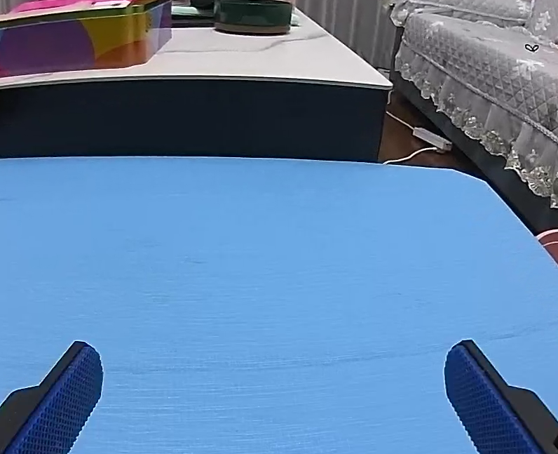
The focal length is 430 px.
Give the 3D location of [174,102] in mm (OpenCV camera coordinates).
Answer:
(-116, -139, 457)

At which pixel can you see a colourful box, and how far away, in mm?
[71, 36], 432 mm

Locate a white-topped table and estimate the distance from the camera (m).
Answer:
(204,60), 0.510 m

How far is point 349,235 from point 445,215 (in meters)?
0.119

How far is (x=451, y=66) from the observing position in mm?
1262

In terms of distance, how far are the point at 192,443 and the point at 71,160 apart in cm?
38.3

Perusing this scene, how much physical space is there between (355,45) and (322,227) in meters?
2.104

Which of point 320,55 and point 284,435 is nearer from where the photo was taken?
point 284,435

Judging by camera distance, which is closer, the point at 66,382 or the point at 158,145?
the point at 66,382

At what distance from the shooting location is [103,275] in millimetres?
318

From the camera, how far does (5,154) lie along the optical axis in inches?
18.29

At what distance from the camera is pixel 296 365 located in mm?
265

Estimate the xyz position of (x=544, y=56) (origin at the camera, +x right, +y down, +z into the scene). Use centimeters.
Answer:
(80.8, -51.5, 105.9)

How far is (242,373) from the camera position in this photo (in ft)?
0.841

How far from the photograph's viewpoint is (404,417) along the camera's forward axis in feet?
0.767

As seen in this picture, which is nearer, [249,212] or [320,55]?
[249,212]

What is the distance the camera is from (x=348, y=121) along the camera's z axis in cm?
48.8

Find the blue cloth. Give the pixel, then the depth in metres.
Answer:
(204,299), 0.308 metres

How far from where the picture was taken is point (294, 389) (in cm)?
24.9

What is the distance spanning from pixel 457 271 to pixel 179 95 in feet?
1.112
